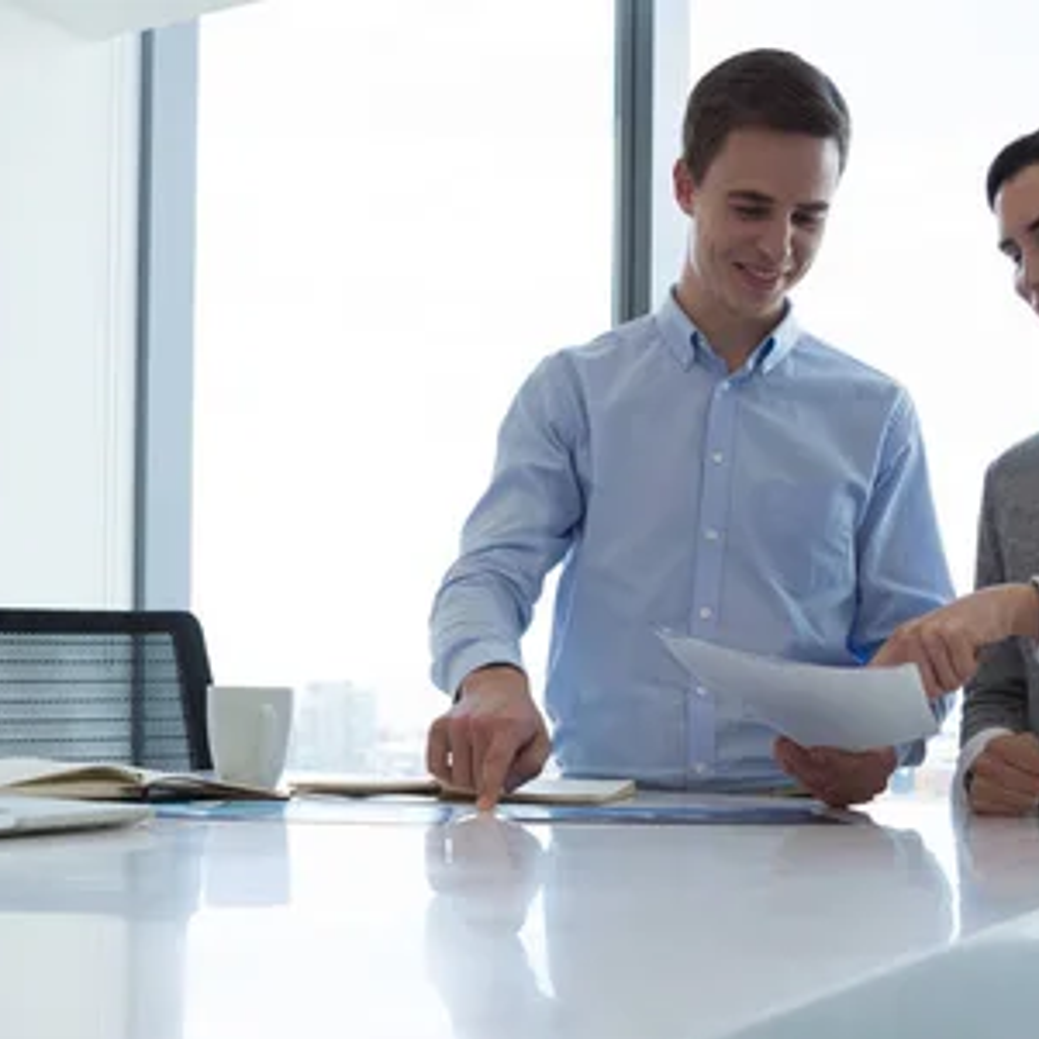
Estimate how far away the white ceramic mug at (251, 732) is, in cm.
177.5
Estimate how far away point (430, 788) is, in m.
1.76
